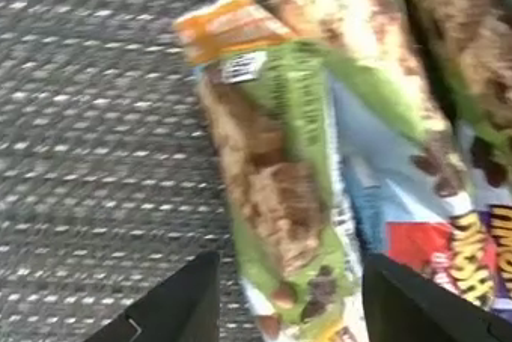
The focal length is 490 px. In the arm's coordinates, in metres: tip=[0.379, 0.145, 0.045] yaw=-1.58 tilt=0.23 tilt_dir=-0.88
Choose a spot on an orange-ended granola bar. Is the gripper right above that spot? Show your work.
Orange-ended granola bar: pixel (282, 216)
Going straight down, the gripper lands at: (285, 263)
Offset right in the picture ~ -0.001 m
Offset up in the picture ~ 0.012 m
Picture right, in the arm's axes = (cos(yaw), sin(yaw)) = (cos(-1.58), sin(-1.58)) = (-0.009, -1.000)
Picture up, in the arm's axes = (-sin(yaw), cos(yaw)) = (1.000, -0.009)
Move = offset right * picture right + offset up * picture up = -0.001 * (-0.009, -1.000) + 0.012 * (1.000, -0.009) = (0.012, 0.001) m
Target = tip + move = (0.379, 0.145) + (0.012, 0.001) = (0.391, 0.146) m
Length of the move = sqrt(0.012**2 + 0.001**2) = 0.012 m
Lined up (within 0.02 m)? 0.012 < 0.02, so yes
